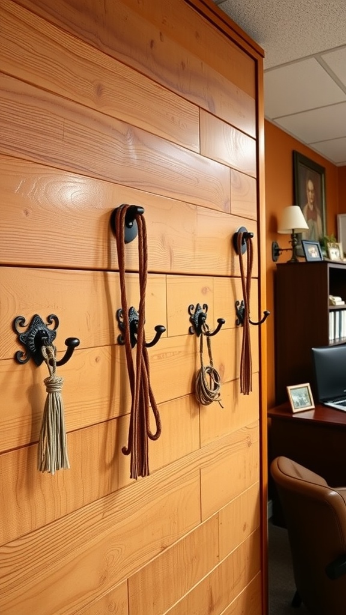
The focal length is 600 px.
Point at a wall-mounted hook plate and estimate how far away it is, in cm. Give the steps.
Pixel: (34, 337)
Endpoints: (21, 362), (51, 313)
Size in pixels = sqrt((51 - 21)^2 + (362 - 313)^2) = 57 px
True size: about 9.6 cm
Distance = focal length * true size / size in pixels = 600 * 9.6 / 57 = 101.1 cm
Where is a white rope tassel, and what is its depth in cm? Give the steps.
Pixel: (52, 420)
Endpoints: (52, 344), (52, 473)
Size in pixels = 473 - 344 = 129 px
True size: about 21.4 cm
Distance = focal length * true size / size in pixels = 600 * 21.4 / 129 = 99.5 cm
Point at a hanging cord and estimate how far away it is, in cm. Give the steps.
Pixel: (142, 356)
Endpoints: (128, 205), (143, 476)
Size in pixels = sqrt((143 - 128)^2 + (476 - 205)^2) = 271 px
True size: about 51.9 cm
Distance = focal length * true size / size in pixels = 600 * 51.9 / 271 = 114.9 cm
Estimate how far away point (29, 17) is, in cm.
102.5
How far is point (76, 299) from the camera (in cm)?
109.4
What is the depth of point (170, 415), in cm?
129.3
